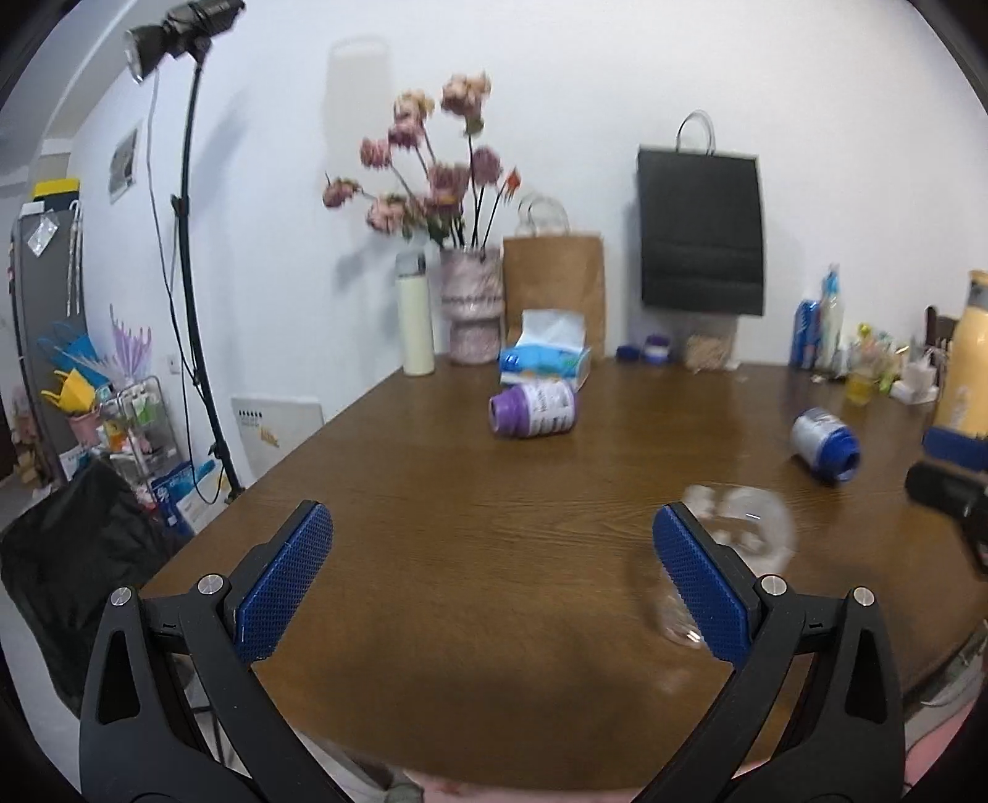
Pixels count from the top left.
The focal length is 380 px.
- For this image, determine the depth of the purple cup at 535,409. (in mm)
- 432 millimetres
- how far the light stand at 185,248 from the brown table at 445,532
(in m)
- 0.786 metres
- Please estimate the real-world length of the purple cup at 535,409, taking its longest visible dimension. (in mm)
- 105 millimetres
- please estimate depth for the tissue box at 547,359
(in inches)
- 23.8 inches
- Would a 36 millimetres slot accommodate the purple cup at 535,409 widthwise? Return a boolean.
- false
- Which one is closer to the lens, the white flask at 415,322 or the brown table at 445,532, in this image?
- the brown table
